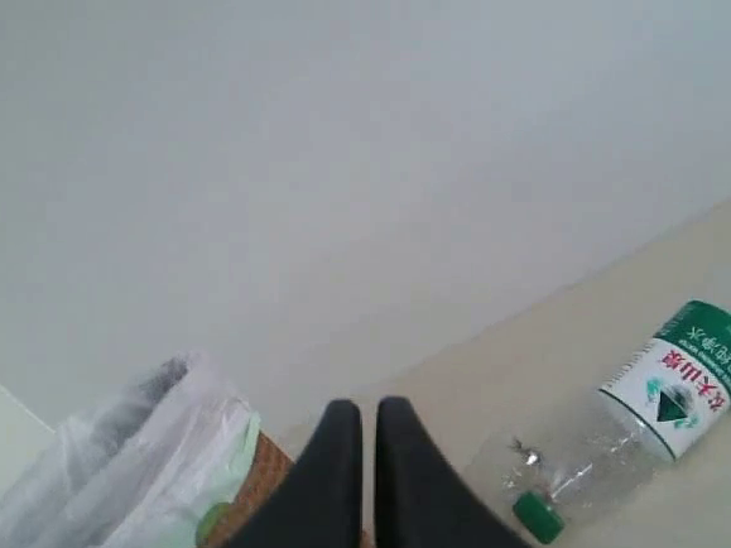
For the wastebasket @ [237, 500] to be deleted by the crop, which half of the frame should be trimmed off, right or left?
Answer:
Left
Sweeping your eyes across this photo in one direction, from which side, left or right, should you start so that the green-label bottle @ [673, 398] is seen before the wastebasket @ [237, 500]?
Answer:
Right
